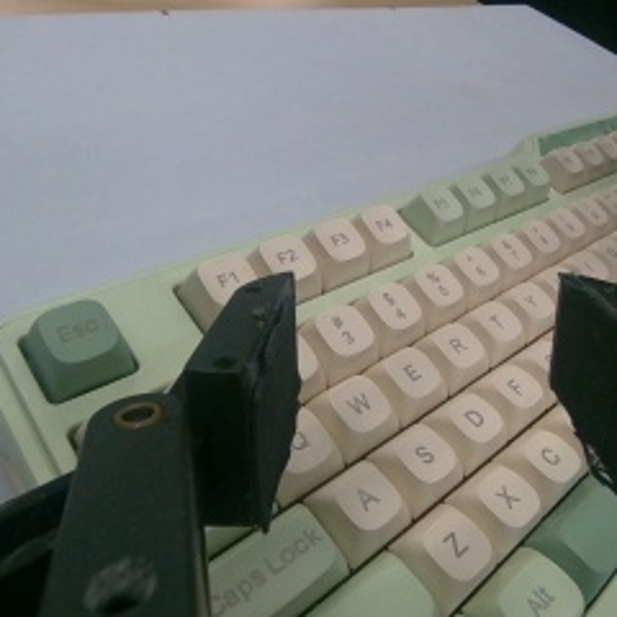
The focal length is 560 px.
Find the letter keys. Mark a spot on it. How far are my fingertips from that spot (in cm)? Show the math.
Where the fingertips would meet: at (420, 318), depth: about 11.2 cm
Letter keys: at (417, 374), depth: about 14.6 cm
Ahead = object depth - fingertip depth = 14.6 - 11.2 = 3.4 cm
Right of the fingertips: about 0.3 cm
Down from the fingertips: about 1.5 cm
Distance = sqrt(ahead^2 + right^2 + down^2) = sqrt(3.4^2 + 0.3^2 + 1.5^2) = 3.7 cm
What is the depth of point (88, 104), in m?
0.252
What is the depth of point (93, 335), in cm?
12.2
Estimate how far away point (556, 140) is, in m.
0.276
